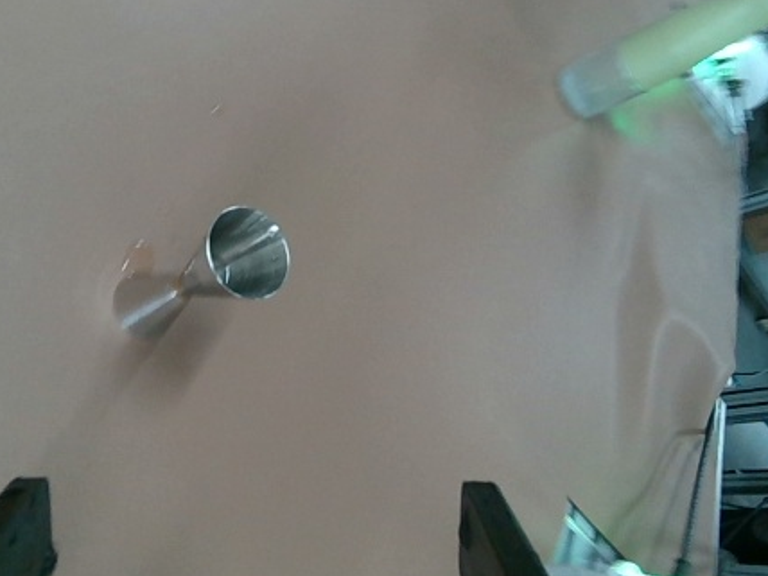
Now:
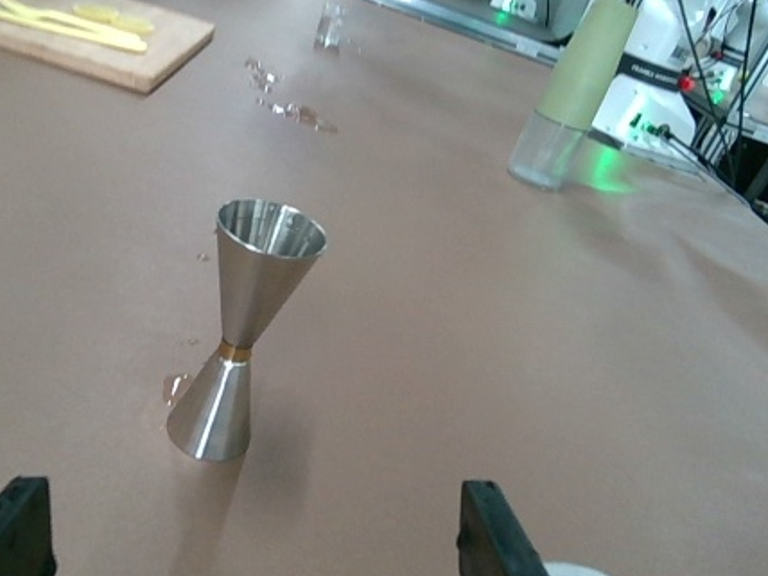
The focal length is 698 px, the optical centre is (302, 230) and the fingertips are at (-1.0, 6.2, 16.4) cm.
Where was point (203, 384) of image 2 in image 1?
[152, 289]
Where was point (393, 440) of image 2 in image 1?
[276, 360]
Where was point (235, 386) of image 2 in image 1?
[173, 305]
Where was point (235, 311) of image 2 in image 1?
[192, 286]
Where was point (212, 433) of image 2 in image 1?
[143, 320]
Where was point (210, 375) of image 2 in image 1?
[159, 289]
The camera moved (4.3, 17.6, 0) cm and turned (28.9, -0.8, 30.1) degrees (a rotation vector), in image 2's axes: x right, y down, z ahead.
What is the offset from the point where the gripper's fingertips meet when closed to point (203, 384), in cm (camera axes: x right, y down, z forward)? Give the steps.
Match in image 1: (152, 289)
Lens distortion: small
Corrected for the turn = (152, 289) rotated by (-28.9, 0.8, -30.1) degrees = (296, 765)
Shift in y = 765 − 384 = 381 px
Pixels from centre = 765 − 230 = 535 px
Depth = (focal length × move down − pixels from centre × move ahead) / shift = (698 × 17.6 − 535 × 0) / 381 = (12284.8 − 0) / 381 = 12284.8 / 381 = 32.2 cm
Right of the camera = (x − centre x) × depth / focal length = (203 − 302) × 32.2 / 698 = -4.6 cm
Down from the camera = (y − centre y) × depth / focal length = (384 − 230) × 32.2 / 698 = 7.1 cm
Offset = (right, down, depth) − fingertips = (-4.6, 7.1, 32.2) − (-1.0, 6.2, 16.4) = (-3.6, 0.9, 15.8) cm
Between the fingers? no
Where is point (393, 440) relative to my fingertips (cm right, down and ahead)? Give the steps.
Match in image 1: (276, 360)
Lens distortion: small
Corrected for the turn = (276, 360) rotated by (-28.9, 0.8, -30.1) degrees = (476, 775)
Shift in y = 775 − 440 = 335 px
Pixels from centre = 775 − 230 = 545 px
Depth = (focal length × move down − pixels from centre × move ahead) / shift = (698 × 17.6 − 545 × 0) / 335 = (12284.8 − 0) / 335 = 12284.8 / 335 = 36.7 cm
Right of the camera = (x − centre x) × depth / focal length = (393 − 302) × 36.7 / 698 = 4.8 cm
Down from the camera = (y − centre y) × depth / focal length = (440 − 230) × 36.7 / 698 = 11.0 cm
Offset = (right, down, depth) − fingertips = (4.8, 11.0, 36.7) − (-1.0, 6.2, 16.4) = (5.8, 4.8, 20.3) cm
Between the fingers? no
